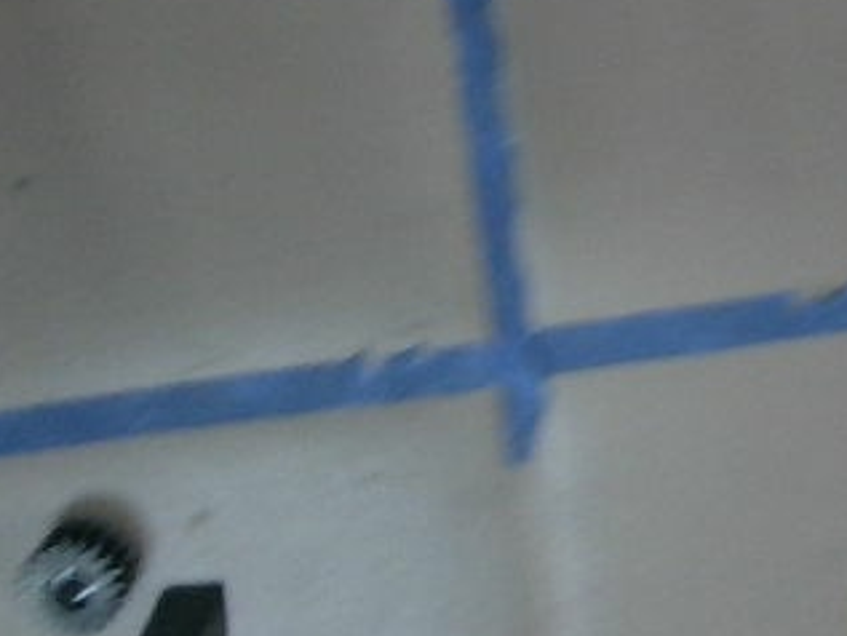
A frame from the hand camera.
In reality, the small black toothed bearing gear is 2.1 cm wide.
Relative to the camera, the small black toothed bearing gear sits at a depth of 26.3 cm.
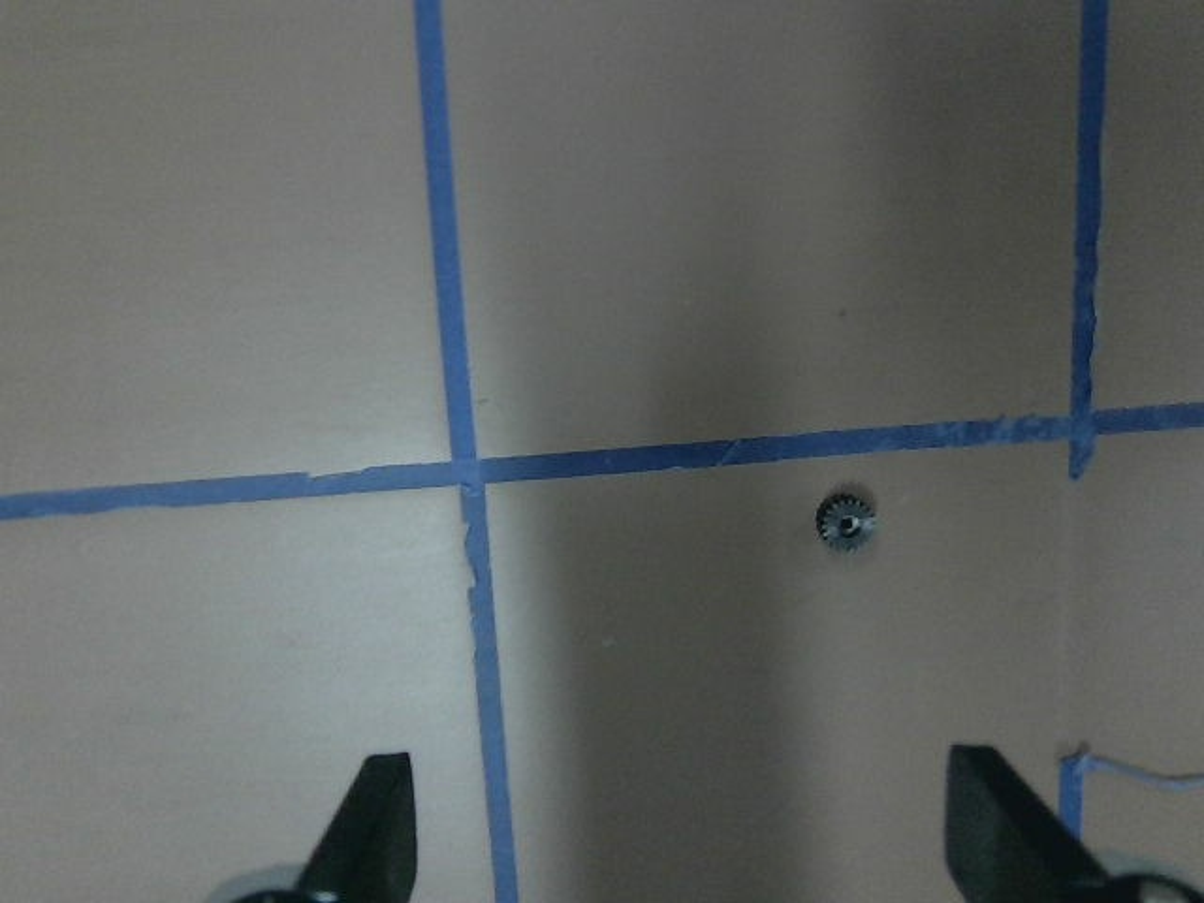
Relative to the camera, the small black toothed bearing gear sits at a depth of 35.1 cm.
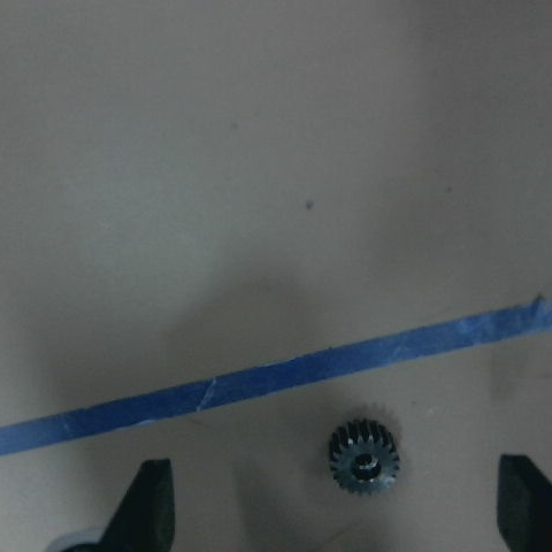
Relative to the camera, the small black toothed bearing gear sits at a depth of 17.0 cm.
